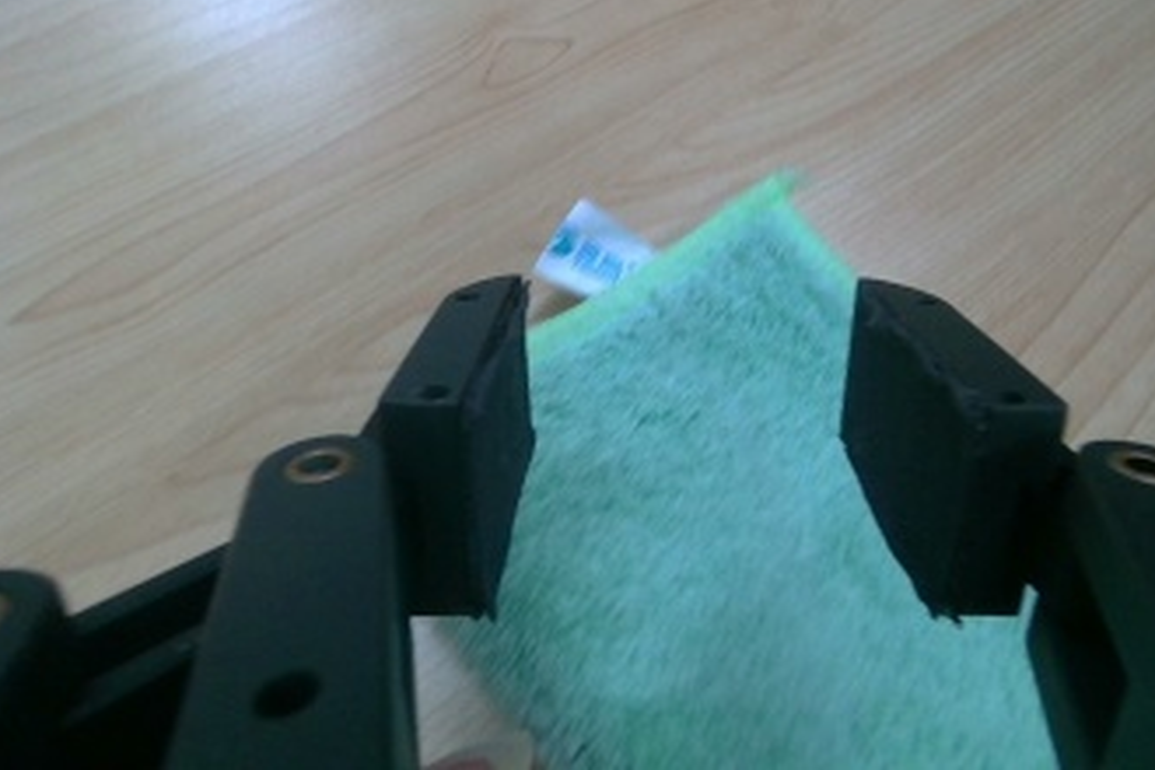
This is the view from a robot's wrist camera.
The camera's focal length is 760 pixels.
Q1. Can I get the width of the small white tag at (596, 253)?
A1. 1.8 cm

